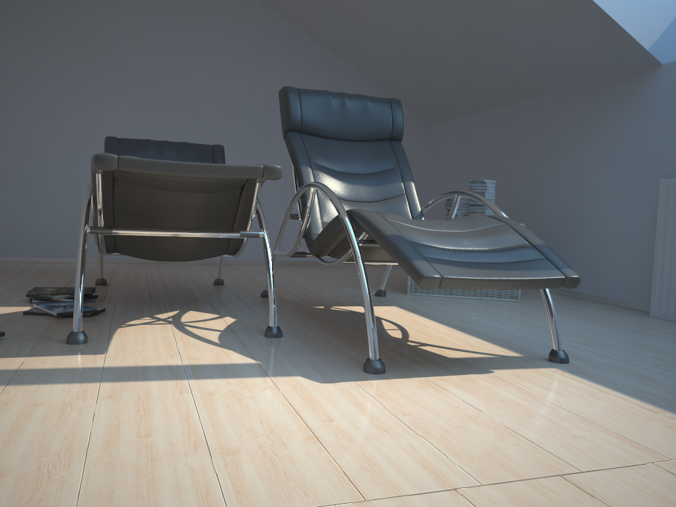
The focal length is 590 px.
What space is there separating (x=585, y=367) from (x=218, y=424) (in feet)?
4.61

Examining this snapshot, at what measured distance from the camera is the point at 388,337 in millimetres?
2557

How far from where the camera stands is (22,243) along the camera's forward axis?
5049 millimetres

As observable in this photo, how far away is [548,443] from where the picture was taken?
54.9 inches

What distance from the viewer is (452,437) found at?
1.41m

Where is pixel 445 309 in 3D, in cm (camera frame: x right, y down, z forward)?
(62, 32, 340)

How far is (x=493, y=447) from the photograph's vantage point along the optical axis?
1.36 meters

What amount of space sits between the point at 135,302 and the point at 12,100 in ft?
9.38

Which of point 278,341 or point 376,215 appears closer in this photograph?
point 376,215

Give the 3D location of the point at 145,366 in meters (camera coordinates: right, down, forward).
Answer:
(-0.64, 0.37, 1.93)

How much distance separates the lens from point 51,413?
4.81ft

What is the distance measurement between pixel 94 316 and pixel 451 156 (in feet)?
13.3

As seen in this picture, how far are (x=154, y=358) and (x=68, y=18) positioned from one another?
4187 mm

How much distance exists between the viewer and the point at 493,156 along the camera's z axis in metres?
5.16

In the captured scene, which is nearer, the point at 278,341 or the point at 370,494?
the point at 370,494

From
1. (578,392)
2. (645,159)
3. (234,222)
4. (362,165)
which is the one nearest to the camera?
(578,392)

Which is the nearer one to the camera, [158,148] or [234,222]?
[234,222]

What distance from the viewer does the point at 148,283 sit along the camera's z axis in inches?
158

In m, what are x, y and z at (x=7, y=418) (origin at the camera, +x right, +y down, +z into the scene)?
(-0.80, 0.40, 1.42)

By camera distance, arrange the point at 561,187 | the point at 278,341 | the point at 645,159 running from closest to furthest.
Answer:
the point at 278,341 < the point at 645,159 < the point at 561,187

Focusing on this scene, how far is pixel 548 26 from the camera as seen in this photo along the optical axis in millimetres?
3728

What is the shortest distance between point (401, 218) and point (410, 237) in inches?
8.1

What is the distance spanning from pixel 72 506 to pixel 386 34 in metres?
4.58
